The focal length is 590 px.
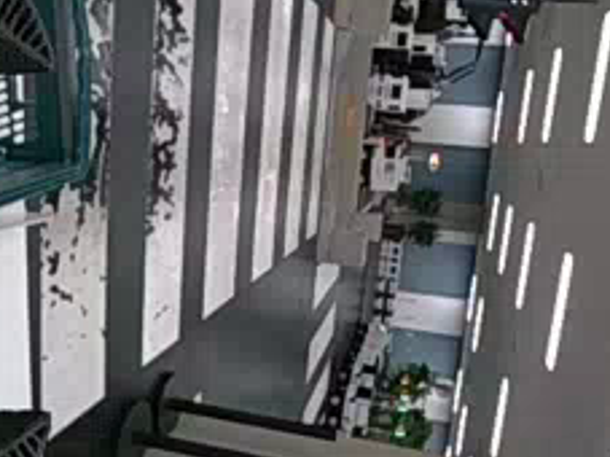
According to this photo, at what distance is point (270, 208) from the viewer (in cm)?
452.5

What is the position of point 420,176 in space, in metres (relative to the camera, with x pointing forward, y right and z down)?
(14.631, 2.822, -1.287)

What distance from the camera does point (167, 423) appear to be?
2.954 meters

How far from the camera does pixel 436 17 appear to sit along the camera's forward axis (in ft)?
31.271

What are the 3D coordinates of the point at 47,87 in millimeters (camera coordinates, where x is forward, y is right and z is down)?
(438, -199, -109)

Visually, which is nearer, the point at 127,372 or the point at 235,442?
the point at 127,372

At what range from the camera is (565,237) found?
636.1 centimetres

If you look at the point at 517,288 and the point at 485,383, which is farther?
the point at 485,383

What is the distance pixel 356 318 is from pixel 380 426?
2717 mm

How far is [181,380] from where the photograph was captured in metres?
3.119

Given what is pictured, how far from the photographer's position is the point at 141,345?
2.608 metres

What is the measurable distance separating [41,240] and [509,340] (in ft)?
26.426

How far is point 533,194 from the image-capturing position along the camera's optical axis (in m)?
8.490

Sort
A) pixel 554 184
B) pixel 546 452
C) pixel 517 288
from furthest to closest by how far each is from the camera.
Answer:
1. pixel 517 288
2. pixel 554 184
3. pixel 546 452

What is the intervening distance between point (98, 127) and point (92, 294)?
621 mm

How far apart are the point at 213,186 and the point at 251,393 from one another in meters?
2.051

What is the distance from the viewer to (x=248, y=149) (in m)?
3.801

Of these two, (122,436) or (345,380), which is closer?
(122,436)

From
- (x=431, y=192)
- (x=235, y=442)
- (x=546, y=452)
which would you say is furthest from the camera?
(x=431, y=192)

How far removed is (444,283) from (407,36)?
24.492 ft

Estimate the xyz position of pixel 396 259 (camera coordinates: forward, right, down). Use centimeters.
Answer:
(1482.4, 226.6, 78.8)

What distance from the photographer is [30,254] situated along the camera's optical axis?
1.772 m

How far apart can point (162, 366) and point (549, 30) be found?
324.87 inches
